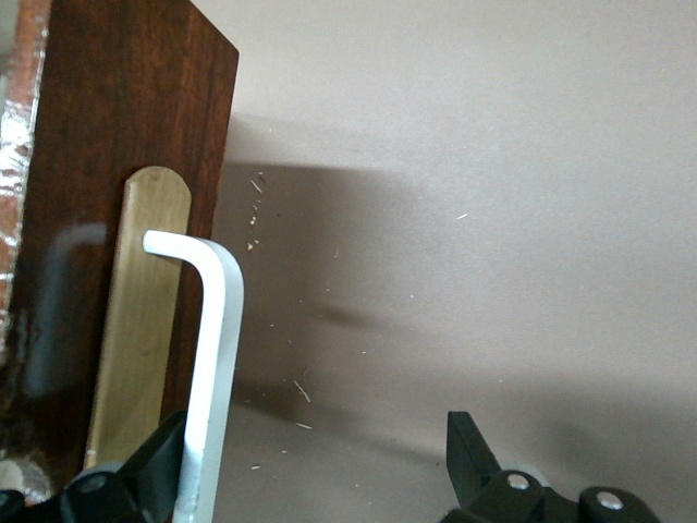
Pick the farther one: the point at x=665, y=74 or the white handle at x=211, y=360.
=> point at x=665, y=74
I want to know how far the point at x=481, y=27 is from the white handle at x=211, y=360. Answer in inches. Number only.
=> 9.5
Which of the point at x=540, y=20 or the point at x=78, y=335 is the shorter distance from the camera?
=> point at x=78, y=335
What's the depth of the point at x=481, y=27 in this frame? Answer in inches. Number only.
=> 9.9
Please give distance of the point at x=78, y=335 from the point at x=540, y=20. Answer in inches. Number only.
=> 10.9
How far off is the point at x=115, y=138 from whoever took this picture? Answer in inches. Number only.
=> 5.4
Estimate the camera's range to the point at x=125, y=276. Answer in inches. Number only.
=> 5.6
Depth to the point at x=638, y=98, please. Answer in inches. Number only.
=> 8.8
